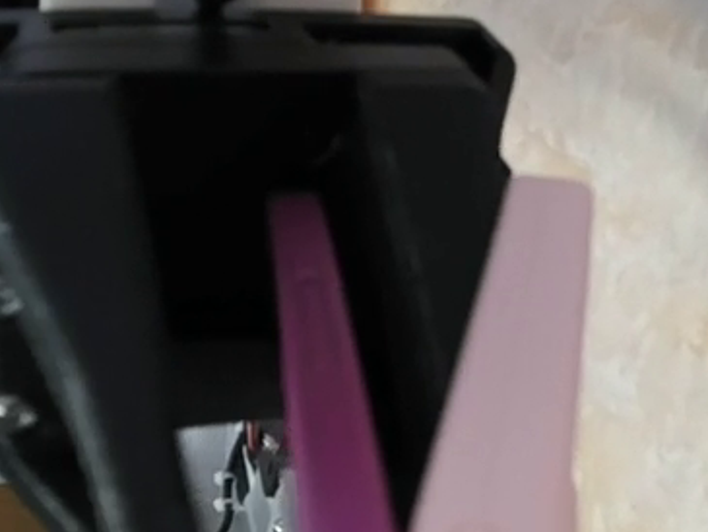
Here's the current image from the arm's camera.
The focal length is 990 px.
dist the surface at (404, 379) to the surface at (92, 22)?
[A] 29 inches [B] 3 inches [C] 14 inches [D] 6 inches
=> [B] 3 inches
Tell me how far into the scene the surface at (138, 214) sits, measured from the camera.
[A] 9 inches [B] 32 inches [C] 5 inches [D] 17 inches
=> [C] 5 inches
How much extra depth does the surface at (92, 22) have over the surface at (72, 115)?
=> 1 inch.
So how far away from us is the surface at (532, 115) in this picture?
[A] 24 inches [B] 44 inches [C] 13 inches [D] 81 inches
=> [C] 13 inches
Report the depth value at the surface at (140, 226).
=> 5 inches.
which is nearer, the surface at (404, 379) or the surface at (373, 4)
[A] the surface at (373, 4) [B] the surface at (404, 379)
=> [B] the surface at (404, 379)
